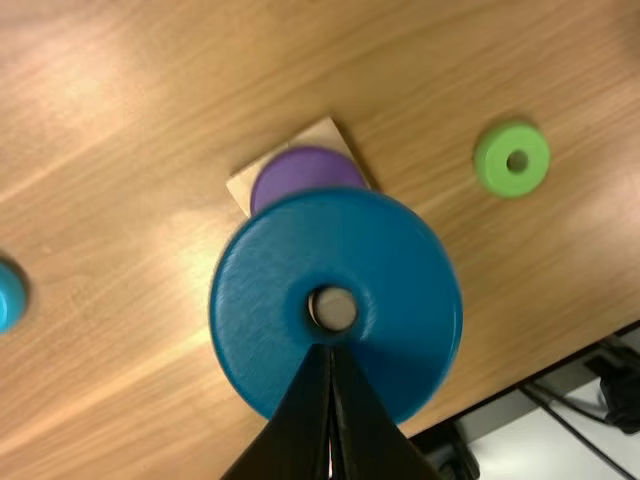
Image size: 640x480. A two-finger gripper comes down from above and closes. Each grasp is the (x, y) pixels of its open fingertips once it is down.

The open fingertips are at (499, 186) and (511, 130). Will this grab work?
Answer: No

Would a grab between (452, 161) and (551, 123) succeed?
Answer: Yes

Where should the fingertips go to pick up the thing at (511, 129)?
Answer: [[494, 207], [516, 107]]

